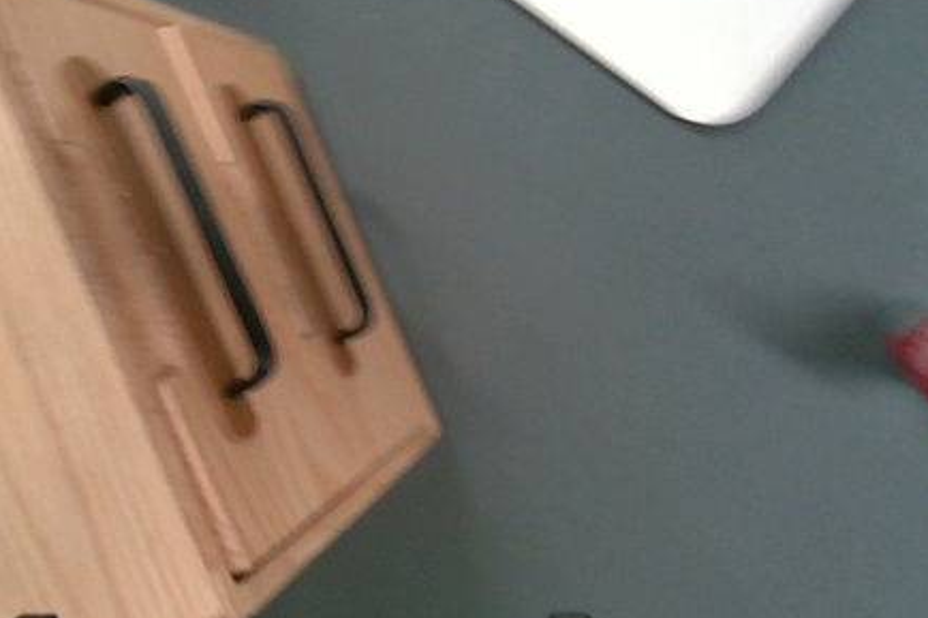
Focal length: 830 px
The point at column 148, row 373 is 32.6 cm above the table.
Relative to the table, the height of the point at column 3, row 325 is 34.2 cm.
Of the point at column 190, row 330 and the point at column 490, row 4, the point at column 190, row 330 is higher.
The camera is 62.4 cm above the table.
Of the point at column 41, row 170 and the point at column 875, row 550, the point at column 41, row 170 is higher.
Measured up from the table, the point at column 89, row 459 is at 34.3 cm.
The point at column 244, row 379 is 26.9 cm above the table.
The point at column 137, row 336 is 32.4 cm above the table.
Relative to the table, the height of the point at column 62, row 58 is 28.8 cm.
